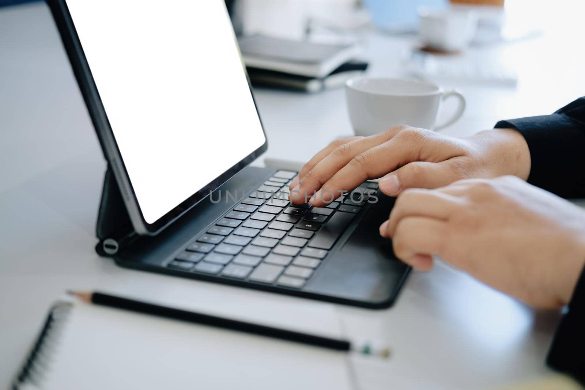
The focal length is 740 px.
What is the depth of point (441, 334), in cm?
40.0
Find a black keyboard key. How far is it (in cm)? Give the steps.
Pixel: (332, 231)
Edges: (313, 256), (349, 213)
Size in the image = √((349 - 313)² + (256 - 213)²) = 56 px
Physical size ≈ 3.7 cm
Distance = focal length × physical size / size in the image = 740 × 3.7 / 56 = 48.9 cm
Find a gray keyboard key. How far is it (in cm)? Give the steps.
Pixel: (266, 273)
Edges: (250, 276), (283, 268)
Size in the image = √((283 - 250)² + (276 - 268)²) = 34 px
Physical size ≈ 2.1 cm
Distance = focal length × physical size / size in the image = 740 × 2.1 / 34 = 45.7 cm
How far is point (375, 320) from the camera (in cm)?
40.6
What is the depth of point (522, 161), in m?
0.555
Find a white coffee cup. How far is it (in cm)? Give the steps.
Pixel: (396, 104)
Edges: (347, 103), (464, 105)
Size in the image = √((464 - 347)² + (105 - 103)²) = 117 px
Physical size ≈ 9.9 cm
Distance = focal length × physical size / size in the image = 740 × 9.9 / 117 = 62.6 cm
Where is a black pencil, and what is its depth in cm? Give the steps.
Pixel: (224, 324)
Edges: (70, 293), (388, 354)
Size in the image = √((388 - 70)² + (354 - 293)²) = 324 px
Physical size ≈ 17.6 cm
Distance = focal length × physical size / size in the image = 740 × 17.6 / 324 = 40.2 cm
